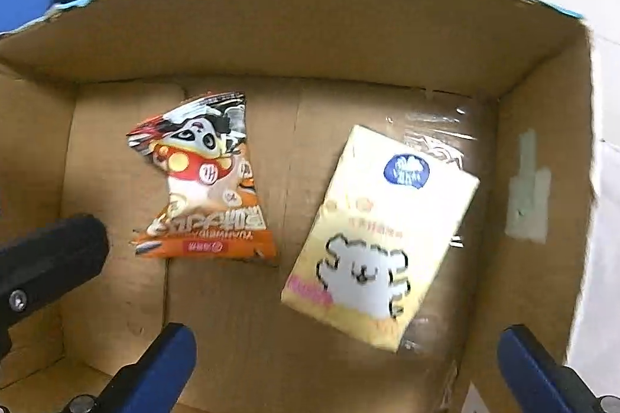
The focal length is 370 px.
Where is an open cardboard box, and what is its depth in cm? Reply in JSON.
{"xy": [542, 116], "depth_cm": 13.5}
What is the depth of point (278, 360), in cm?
22.2
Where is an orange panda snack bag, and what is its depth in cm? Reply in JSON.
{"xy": [204, 187], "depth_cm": 19.3}
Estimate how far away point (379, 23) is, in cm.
13.7
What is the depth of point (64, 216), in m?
0.238
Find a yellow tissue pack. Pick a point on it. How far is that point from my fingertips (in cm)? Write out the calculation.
Where the fingertips would meet: at (347, 322), depth ≈ 12.9 cm
Yellow tissue pack: at (377, 235), depth ≈ 16.6 cm
Ahead = object depth - fingertip depth = 16.6 - 12.9 = 3.7 cm
Right of the fingertips ≈ 1.4 cm
Down from the fingertips ≈ -3.0 cm
Total distance = √(ahead² + right² + down²) = √(3.7² + 1.4² + (-3.0)²) = 5.0 cm
